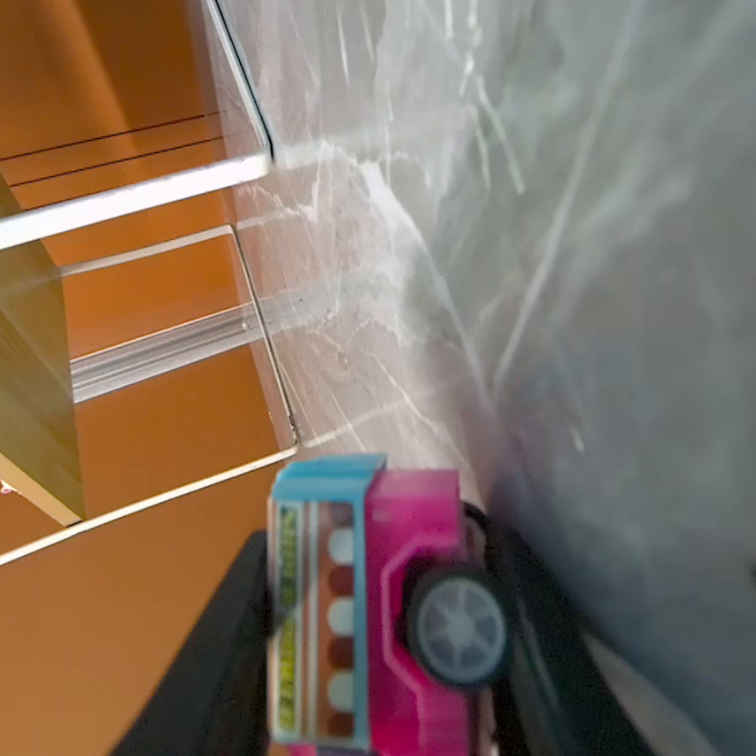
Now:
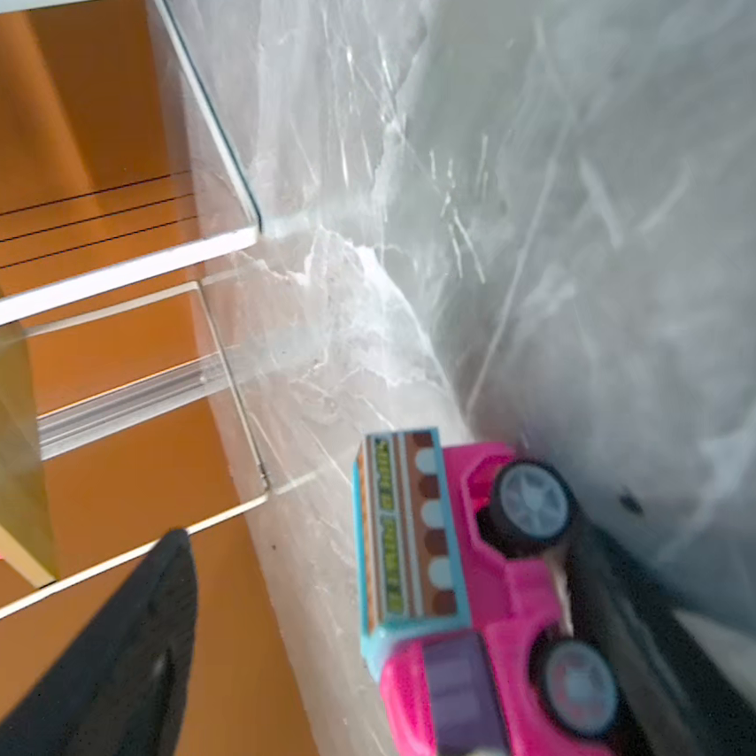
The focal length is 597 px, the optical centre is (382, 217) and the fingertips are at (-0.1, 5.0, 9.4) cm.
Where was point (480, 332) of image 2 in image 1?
[515, 272]
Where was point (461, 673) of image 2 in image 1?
out of view
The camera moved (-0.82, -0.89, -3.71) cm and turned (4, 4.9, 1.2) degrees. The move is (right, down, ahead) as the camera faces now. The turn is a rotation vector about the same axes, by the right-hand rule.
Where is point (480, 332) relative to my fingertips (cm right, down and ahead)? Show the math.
In image 1: (515, 272)
Lens distortion: small, but non-square pixels can throw off triangulation
Depth by eye ≈ 11.2 cm
Right of the camera ≈ 1.8 cm
Down from the camera ≈ 2.0 cm
From the fingertips = (right, down, depth) - fingertips = (1.8, 2.0, 11.2) - (-0.1, 5.0, 9.4) = (1.9, -3.0, 1.8) cm
Would the fingertips close on that exact spot? no
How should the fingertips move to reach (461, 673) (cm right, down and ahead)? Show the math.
In image 1: out of view, so can't triangulate
Depth by eye ≈ 7.6 cm
Right of the camera ≈ 1.0 cm
Down from the camera ≈ 5.4 cm
From the fingertips = (right, down, depth) - fingertips = (1.0, 5.4, 7.6) - (-0.1, 5.0, 9.4) = (1.1, 0.4, -1.8) cm
Would the fingertips close on that exact spot? yes
